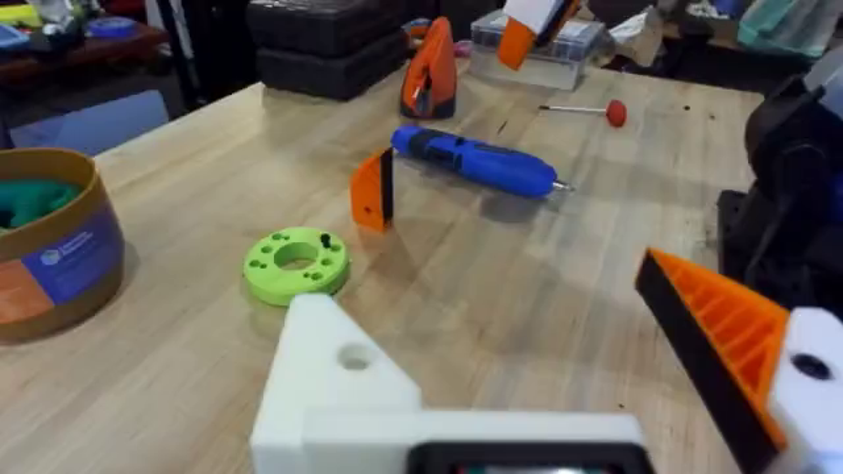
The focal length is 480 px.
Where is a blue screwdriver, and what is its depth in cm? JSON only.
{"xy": [505, 169], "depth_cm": 51.6}
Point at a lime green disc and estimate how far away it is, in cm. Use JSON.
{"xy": [297, 261], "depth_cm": 43.8}
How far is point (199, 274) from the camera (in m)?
0.425
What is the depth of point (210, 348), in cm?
36.0
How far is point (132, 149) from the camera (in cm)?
60.7
